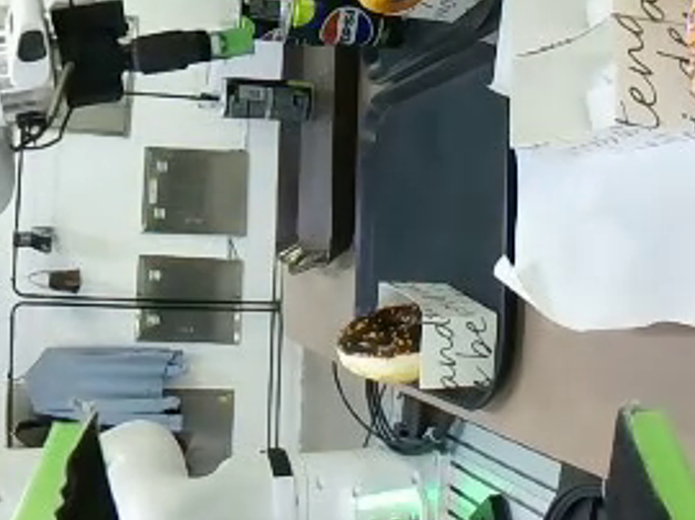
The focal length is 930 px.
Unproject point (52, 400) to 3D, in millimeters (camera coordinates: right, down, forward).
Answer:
(-1169, 574, 3576)

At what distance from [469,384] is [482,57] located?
0.794 ft

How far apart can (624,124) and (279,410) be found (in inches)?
136.84

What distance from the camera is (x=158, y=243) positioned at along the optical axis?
3705 millimetres

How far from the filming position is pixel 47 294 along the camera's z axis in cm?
360.3

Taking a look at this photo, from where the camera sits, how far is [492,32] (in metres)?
0.664

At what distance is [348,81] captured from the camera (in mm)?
1012

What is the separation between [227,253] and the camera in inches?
147.58

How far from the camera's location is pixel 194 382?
370.6 cm

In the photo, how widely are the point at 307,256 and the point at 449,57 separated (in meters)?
0.456

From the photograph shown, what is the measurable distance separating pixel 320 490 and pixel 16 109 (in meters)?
0.611

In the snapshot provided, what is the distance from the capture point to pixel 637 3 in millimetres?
399

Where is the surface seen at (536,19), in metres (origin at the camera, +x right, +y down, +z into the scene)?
(0.105, -0.131, 0.495)

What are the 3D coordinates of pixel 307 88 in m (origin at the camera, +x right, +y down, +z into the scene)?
(-0.050, -0.213, 1.149)

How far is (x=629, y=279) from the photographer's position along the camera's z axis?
44.3cm

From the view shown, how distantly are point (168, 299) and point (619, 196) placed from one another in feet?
10.997

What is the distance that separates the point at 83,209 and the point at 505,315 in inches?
128.09

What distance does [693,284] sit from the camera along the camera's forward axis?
1.276 feet
